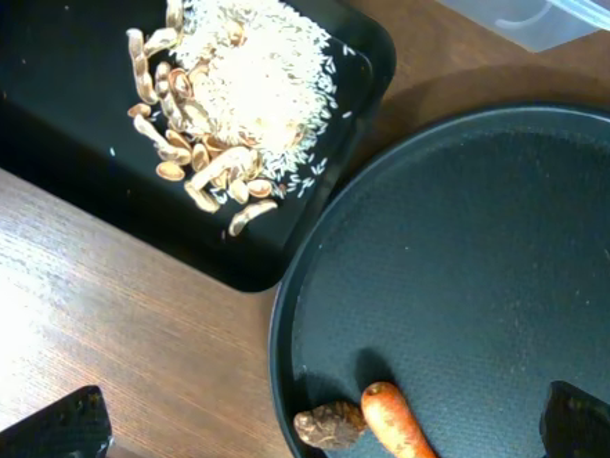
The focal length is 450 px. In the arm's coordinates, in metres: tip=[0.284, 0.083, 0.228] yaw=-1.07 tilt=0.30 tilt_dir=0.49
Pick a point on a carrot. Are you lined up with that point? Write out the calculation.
Carrot: at (390, 419)
Where the gripper would land: (325, 246)
Gap right in the image ≈ 0.048 m
Gap up in the image ≈ -0.123 m
Image right, in the arm's axes = (cos(yaw), sin(yaw)) = (cos(-1.07), sin(-1.07)) = (0.480, -0.877)
Image up, in the arm's axes = (-sin(yaw), cos(yaw)) = (0.877, 0.480)
Move = gap right × image right + gap up × image up = 0.048 × (0.480, -0.877) + (-0.123) × (0.877, 0.480) = (-0.085, -0.101) m
Goal = tip + move = (0.284, 0.083) + (-0.085, -0.101) = (0.199, -0.018) m
Length of the move = √((-0.085)² + (-0.101)²) = 0.132 m
Lined up (within 0.02 m)? 0.132 ≥ 0.02, so no
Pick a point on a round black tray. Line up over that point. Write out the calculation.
Round black tray: at (529, 256)
Where the gripper would land: (325, 246)
Gap right in the image ≈ 0.150 m
Gap up in the image ≈ -0.006 m
Image right, in the arm's axes = (cos(yaw), sin(yaw)) = (cos(-1.07), sin(-1.07)) = (0.480, -0.877)
Image up, in the arm's axes = (-sin(yaw), cos(yaw)) = (0.877, 0.480)
Move = gap right × image right + gap up × image up = 0.150 × (0.480, -0.877) + (-0.006) × (0.877, 0.480) = (0.067, -0.134) m
Goal = tip + move = (0.284, 0.083) + (0.067, -0.134) = (0.351, -0.051) m
Length of the move = √(0.067² + (-0.134)²) = 0.150 m
Lined up to begin with (within 0.02 m)? 0.150 ≥ 0.02, so no
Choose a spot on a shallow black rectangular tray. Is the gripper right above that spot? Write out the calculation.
Shallow black rectangular tray: at (10, 71)
Where the gripper would land: (325, 246)
Gap right in the image ≈ -0.217 m
Gap up in the image ≈ 0.120 m
Image right, in the arm's axes = (cos(yaw), sin(yaw)) = (cos(-1.07), sin(-1.07)) = (0.480, -0.877)
Image up, in the arm's axes = (-sin(yaw), cos(yaw)) = (0.877, 0.480)
Move = gap right × image right + gap up × image up = -0.217 × (0.480, -0.877) + 0.120 × (0.877, 0.480) = (0.001, 0.248) m
Goal = tip + move = (0.284, 0.083) + (0.001, 0.248) = (0.285, 0.331) m
Length of the move = √(0.001² + 0.248²) = 0.248 m
Lined up (within 0.02 m)? 0.248 ≥ 0.02, so no
